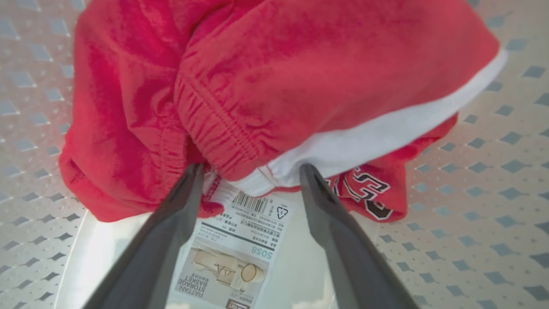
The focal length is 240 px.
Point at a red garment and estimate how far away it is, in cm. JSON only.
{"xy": [255, 81], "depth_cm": 8.9}
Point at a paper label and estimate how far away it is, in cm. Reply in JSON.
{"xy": [237, 238], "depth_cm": 17.1}
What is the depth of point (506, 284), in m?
0.093
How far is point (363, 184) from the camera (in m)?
0.137
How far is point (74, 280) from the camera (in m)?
0.151
